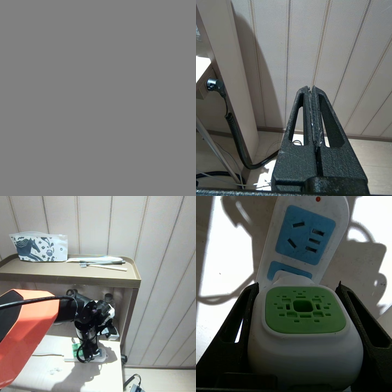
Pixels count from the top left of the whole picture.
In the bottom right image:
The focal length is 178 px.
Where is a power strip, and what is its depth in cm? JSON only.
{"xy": [304, 236], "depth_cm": 13.2}
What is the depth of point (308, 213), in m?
0.123
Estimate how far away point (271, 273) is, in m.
0.154
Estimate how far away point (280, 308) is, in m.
0.083
